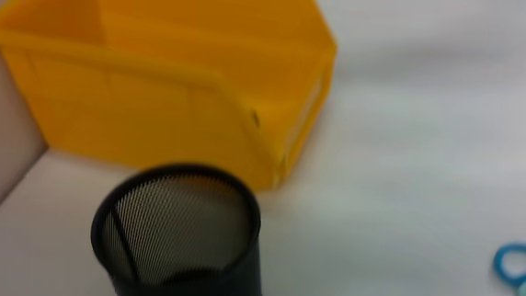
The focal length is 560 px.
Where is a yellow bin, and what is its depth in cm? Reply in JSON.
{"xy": [138, 83], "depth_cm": 36.2}
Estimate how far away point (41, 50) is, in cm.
36.8
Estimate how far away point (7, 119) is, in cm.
42.5
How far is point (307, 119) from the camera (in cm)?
42.6
